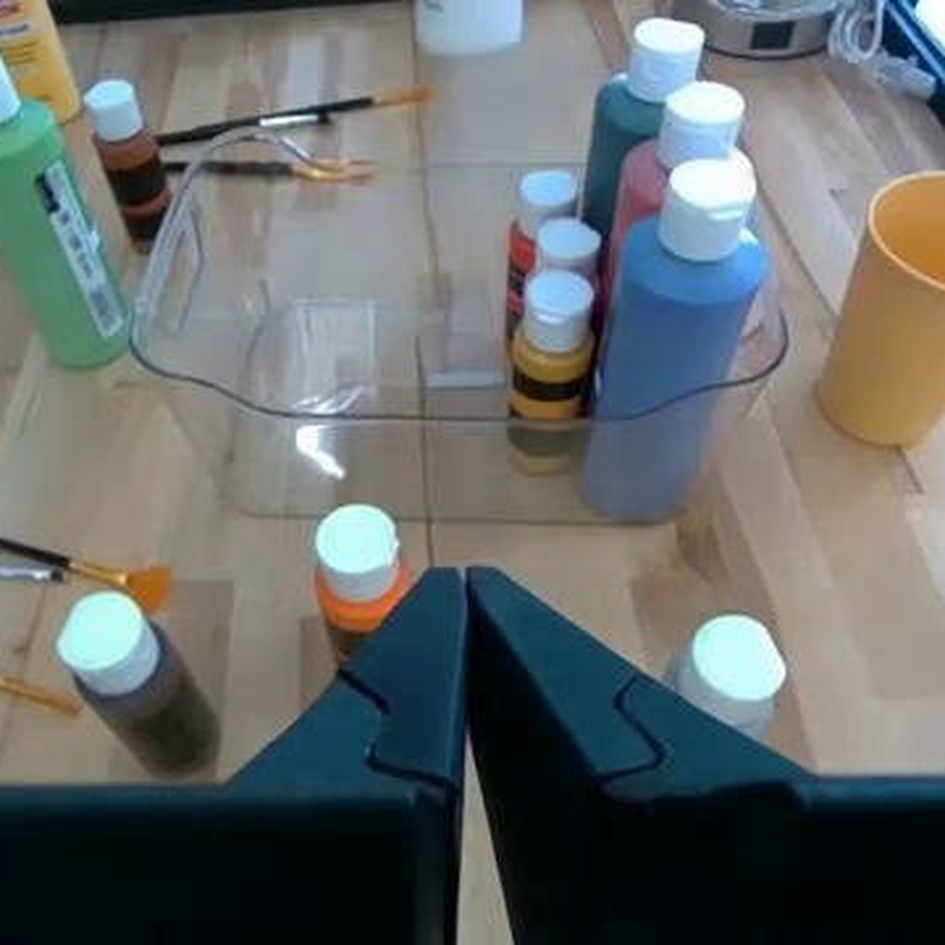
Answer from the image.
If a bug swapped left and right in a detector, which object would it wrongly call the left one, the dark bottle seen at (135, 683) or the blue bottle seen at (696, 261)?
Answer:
The blue bottle
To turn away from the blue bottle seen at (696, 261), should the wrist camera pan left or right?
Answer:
Left
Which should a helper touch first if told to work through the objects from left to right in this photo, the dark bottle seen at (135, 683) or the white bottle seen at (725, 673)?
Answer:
The dark bottle
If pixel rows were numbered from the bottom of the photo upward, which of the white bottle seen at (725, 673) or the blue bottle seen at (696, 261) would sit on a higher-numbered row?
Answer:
The blue bottle
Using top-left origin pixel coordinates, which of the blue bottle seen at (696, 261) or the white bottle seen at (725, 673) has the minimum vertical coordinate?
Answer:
The blue bottle
